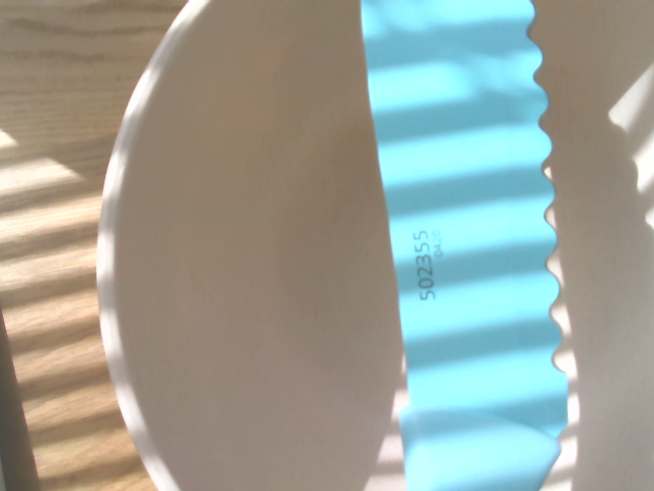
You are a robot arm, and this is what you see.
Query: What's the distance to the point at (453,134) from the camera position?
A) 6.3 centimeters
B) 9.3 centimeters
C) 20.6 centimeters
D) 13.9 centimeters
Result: D
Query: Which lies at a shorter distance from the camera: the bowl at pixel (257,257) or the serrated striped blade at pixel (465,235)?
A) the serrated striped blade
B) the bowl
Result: A
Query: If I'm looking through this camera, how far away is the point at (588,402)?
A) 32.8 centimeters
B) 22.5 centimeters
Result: B
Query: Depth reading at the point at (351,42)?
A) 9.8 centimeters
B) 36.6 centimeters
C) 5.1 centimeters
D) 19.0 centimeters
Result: D
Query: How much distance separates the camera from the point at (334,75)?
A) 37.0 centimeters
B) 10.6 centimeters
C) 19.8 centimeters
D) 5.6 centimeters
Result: C
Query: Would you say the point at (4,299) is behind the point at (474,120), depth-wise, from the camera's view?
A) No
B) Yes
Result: B
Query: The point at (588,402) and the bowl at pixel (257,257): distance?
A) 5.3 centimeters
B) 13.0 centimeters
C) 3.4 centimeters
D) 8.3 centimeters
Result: B
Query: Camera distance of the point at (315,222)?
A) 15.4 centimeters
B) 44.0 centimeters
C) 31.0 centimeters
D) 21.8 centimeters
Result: D
